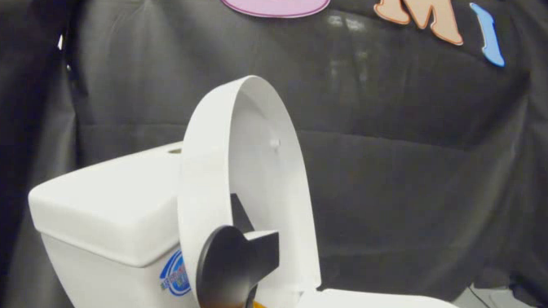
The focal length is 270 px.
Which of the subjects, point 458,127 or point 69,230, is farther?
point 458,127

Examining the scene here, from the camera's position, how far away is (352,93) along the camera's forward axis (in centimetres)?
61.3

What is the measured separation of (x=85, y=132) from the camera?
0.465 m

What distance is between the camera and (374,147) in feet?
2.108

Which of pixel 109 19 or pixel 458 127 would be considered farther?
pixel 458 127

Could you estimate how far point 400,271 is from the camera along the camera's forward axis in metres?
0.726

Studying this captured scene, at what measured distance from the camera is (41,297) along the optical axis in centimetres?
22.8

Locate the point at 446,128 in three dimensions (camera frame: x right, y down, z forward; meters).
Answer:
(0.506, -0.112, 0.667)

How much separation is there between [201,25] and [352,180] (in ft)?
1.817

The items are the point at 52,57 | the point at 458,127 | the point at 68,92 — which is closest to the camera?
the point at 52,57

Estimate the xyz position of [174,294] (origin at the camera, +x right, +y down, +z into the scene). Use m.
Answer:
(-0.070, 0.113, 0.155)

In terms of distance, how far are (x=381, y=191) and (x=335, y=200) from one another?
0.440ft

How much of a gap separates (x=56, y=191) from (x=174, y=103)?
42.9cm

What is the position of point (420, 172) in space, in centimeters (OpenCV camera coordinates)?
(41.5, 4.0, 67.6)

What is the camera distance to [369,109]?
2.053ft

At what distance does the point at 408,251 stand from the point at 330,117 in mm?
531

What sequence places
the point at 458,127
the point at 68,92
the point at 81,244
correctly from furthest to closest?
the point at 458,127 > the point at 68,92 > the point at 81,244

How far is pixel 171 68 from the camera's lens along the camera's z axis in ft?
1.744

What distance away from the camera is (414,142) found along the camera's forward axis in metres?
0.658

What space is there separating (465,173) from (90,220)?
36.97 inches

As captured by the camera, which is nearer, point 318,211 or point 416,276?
point 318,211

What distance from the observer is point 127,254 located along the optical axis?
12.4cm

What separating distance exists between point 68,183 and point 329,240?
635 mm
